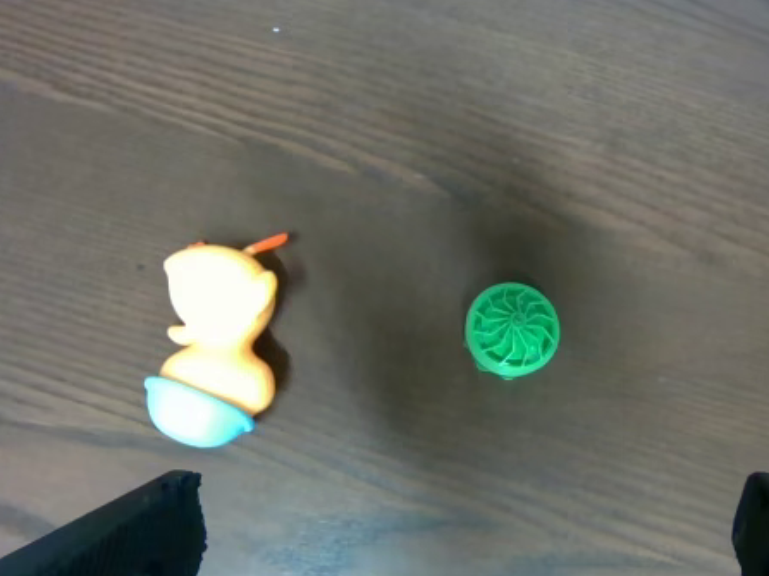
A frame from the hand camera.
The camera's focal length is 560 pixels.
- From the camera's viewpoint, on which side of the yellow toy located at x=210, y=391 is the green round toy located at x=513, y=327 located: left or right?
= right
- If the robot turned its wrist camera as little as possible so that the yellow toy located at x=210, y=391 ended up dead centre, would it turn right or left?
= left
